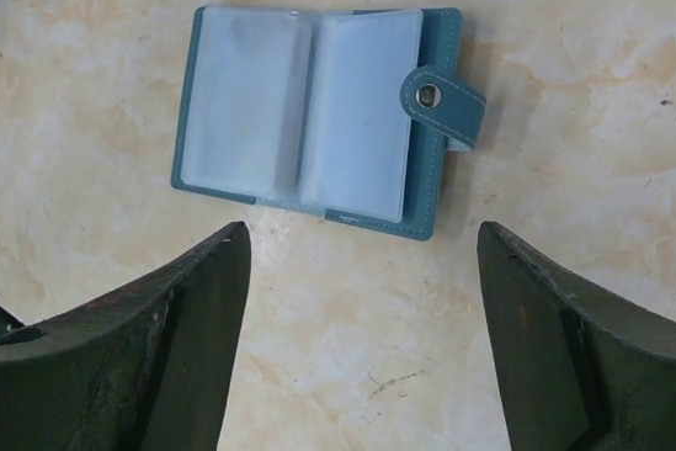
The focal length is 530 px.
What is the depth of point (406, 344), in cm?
25.3
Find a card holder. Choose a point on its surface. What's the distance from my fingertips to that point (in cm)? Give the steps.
Where the fingertips would meet: at (364, 232), depth ≈ 14.9 cm
Card holder: at (329, 109), depth ≈ 25.9 cm
Ahead = object depth − fingertip depth = 25.9 − 14.9 = 11.0 cm
Right of the fingertips ≈ -2.0 cm
Down from the fingertips ≈ -4.5 cm
Distance = √(ahead² + right² + down²) = √(11.0² + (-2.0)² + (-4.5)²) = 12.1 cm
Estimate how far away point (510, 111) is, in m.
0.242
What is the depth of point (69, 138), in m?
0.334
